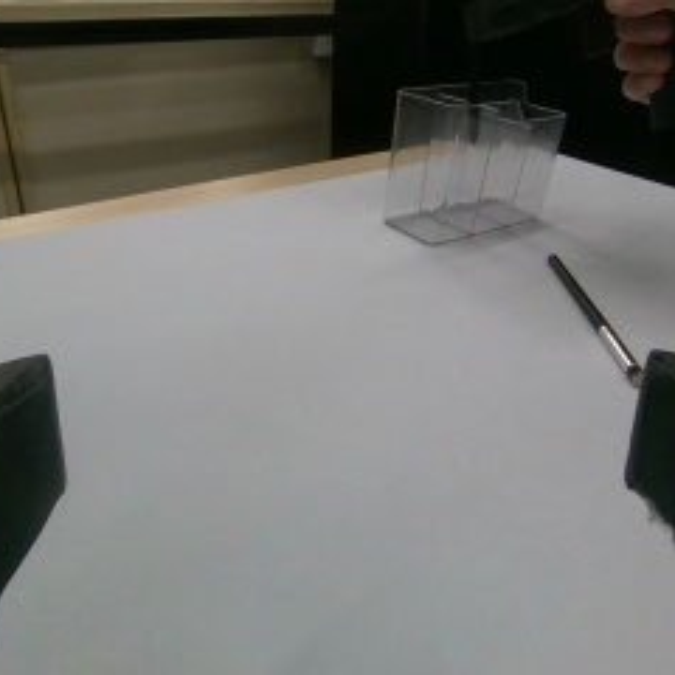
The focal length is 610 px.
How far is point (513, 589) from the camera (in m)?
0.21
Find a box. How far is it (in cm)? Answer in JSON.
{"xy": [476, 161], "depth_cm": 43.2}
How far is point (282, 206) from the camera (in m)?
0.51
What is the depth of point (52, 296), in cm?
36.6
